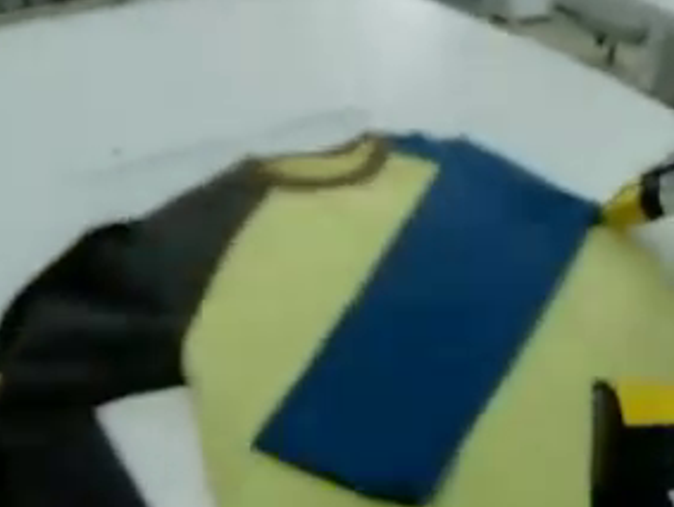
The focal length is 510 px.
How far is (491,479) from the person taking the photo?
22.0 centimetres

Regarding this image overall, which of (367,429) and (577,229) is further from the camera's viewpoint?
(577,229)

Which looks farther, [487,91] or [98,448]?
[487,91]

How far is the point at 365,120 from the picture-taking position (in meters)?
0.499

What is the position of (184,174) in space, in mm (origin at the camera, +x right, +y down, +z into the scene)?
(-124, -63, 397)

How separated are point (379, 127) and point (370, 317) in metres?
0.253

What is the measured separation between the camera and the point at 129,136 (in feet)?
1.433

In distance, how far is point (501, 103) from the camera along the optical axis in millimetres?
561

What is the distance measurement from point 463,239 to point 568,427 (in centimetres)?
15.7

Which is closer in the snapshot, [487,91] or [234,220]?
[234,220]

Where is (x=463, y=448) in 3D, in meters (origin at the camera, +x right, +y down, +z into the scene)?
(0.063, 0.098, 0.233)

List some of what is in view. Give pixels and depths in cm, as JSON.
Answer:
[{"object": "dark sleeve", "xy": [86, 493], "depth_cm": 19.2}]

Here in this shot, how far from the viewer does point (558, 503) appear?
0.208 metres

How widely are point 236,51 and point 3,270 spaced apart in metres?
0.458

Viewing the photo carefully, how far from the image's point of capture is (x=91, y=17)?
2.467ft

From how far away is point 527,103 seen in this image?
22.52 inches

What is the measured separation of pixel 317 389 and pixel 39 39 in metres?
0.739

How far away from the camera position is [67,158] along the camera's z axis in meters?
0.402
